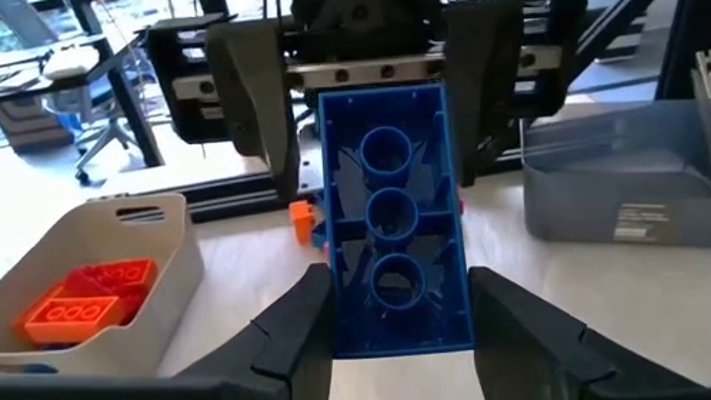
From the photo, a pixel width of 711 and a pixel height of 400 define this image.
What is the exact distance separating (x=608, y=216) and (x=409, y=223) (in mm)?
367

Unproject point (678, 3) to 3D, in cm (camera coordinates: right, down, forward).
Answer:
(33.0, -20.1, 48.0)

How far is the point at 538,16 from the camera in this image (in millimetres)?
202

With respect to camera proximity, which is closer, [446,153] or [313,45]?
[446,153]

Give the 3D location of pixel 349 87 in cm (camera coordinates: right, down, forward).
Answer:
(-0.3, -4.9, 20.4)

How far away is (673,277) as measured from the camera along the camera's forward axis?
1.277ft

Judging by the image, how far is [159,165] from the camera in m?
2.271

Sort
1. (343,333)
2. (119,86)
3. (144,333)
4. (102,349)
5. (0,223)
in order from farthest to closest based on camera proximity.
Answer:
(0,223)
(119,86)
(144,333)
(102,349)
(343,333)

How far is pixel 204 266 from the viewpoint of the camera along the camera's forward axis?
0.496 meters

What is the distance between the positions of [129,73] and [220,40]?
2.172 meters

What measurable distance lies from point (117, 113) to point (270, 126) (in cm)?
318.5

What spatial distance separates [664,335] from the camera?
34.6 cm

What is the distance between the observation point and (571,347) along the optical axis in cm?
6.6

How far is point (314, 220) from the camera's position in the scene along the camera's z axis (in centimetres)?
50.1

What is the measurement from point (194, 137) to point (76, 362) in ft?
0.711

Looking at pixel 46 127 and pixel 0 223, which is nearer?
pixel 0 223

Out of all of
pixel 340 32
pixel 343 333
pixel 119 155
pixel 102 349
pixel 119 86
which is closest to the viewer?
pixel 343 333

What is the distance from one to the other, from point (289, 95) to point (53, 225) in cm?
39.2

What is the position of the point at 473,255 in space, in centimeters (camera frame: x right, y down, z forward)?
(11.3, 5.3, 44.6)

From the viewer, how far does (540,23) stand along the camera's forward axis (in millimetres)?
204

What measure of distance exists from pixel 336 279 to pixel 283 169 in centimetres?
5.7

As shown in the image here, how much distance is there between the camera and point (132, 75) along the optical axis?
82.09 inches

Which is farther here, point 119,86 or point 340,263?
point 119,86
